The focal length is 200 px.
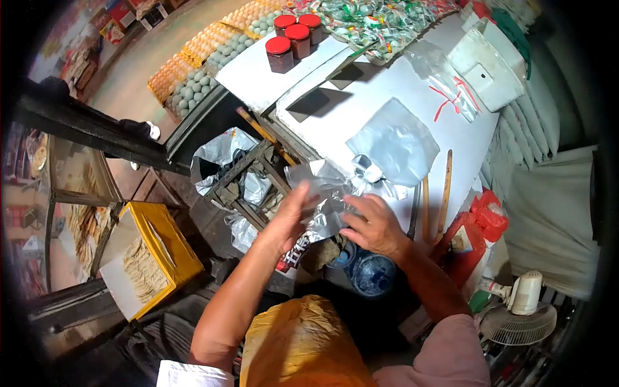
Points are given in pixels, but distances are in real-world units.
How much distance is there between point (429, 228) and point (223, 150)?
72.0cm

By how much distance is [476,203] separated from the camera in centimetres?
50.3

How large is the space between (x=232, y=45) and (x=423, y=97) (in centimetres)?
84.9

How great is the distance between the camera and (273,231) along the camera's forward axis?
335 millimetres

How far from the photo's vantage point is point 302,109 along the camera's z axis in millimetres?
479

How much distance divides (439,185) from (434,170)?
0.045 m

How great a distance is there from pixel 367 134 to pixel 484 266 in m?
0.628

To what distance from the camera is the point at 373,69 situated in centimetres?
48.9

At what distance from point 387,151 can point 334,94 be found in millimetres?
210

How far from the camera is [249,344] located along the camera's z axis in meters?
0.516

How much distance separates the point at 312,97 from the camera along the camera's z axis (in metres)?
0.481

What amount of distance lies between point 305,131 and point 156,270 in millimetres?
1004

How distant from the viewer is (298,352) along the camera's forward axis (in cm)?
34.5

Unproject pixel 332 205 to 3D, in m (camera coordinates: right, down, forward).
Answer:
(0.062, 0.021, 0.443)

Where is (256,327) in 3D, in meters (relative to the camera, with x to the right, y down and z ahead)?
(-0.176, 0.483, 0.598)

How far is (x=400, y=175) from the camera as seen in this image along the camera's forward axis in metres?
0.446

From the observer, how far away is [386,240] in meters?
0.362

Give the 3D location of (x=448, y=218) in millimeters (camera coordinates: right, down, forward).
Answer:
(416, 64, 458)
